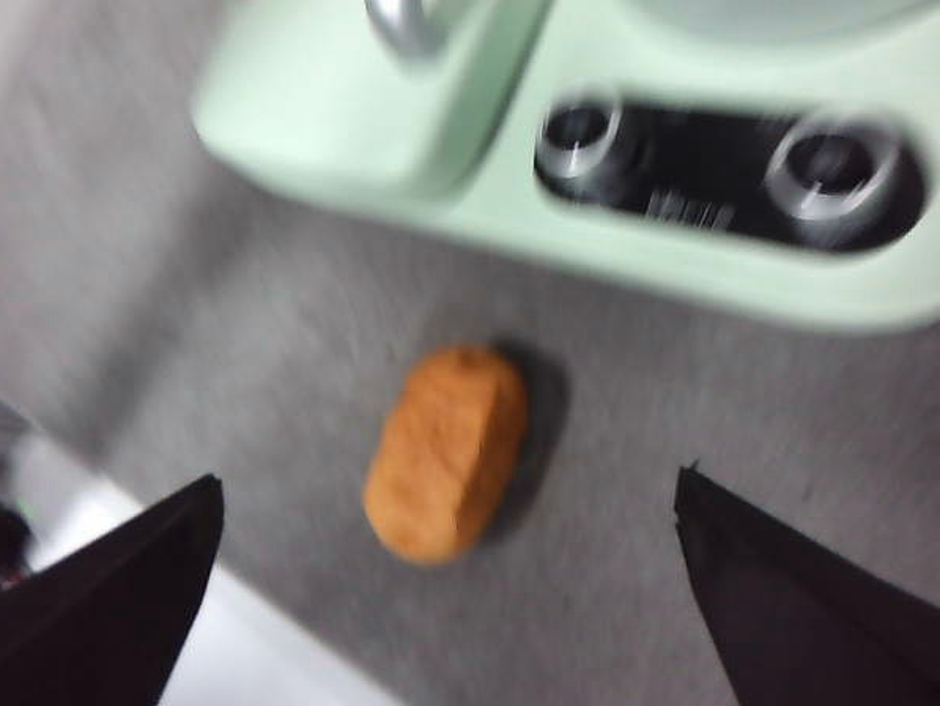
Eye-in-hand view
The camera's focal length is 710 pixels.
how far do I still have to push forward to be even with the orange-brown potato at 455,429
14.6 cm
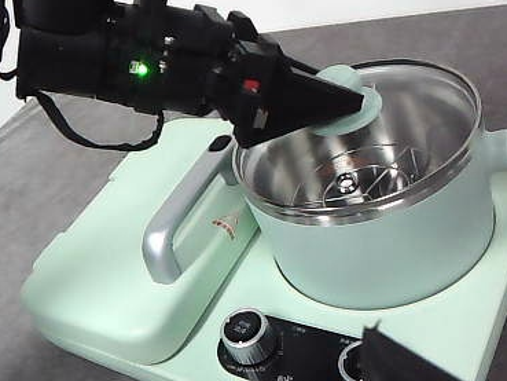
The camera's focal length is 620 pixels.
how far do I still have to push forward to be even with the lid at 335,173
27.9 cm
